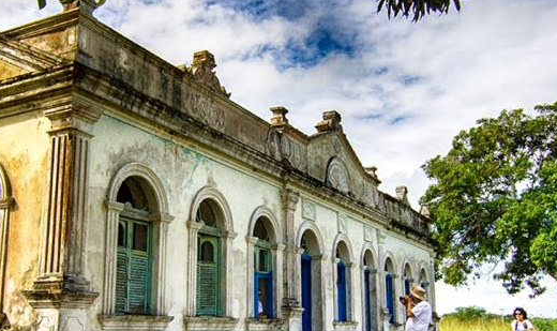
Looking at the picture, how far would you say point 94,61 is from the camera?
30.5 feet

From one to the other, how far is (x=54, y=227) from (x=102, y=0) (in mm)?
4959

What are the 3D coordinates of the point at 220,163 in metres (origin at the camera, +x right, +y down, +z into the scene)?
(-0.98, -0.04, 11.77)

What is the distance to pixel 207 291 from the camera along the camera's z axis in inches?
446

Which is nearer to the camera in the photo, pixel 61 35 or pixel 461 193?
pixel 61 35

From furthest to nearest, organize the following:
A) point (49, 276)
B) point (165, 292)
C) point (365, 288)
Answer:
point (365, 288), point (165, 292), point (49, 276)

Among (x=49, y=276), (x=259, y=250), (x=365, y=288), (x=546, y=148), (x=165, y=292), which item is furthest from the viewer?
(x=546, y=148)

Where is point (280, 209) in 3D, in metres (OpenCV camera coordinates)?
(0.04, 0.86, 13.63)

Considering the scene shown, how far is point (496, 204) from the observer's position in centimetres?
2463

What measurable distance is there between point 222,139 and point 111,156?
2568mm

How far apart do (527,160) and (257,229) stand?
14.5 m

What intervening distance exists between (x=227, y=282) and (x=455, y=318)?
74.9 ft

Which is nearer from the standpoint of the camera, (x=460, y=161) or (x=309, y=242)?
(x=309, y=242)

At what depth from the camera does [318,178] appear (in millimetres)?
15665

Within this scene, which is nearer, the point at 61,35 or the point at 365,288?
the point at 61,35

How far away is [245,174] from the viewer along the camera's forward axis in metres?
12.5

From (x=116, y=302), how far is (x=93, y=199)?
4.86 ft

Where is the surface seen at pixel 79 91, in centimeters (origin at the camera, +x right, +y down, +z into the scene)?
(-243, -91, 869)

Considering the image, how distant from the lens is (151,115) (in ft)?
32.6

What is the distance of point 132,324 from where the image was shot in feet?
30.3

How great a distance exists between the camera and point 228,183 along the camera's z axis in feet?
39.2

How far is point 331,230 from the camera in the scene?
15914 millimetres

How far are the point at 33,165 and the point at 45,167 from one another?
0.82 ft
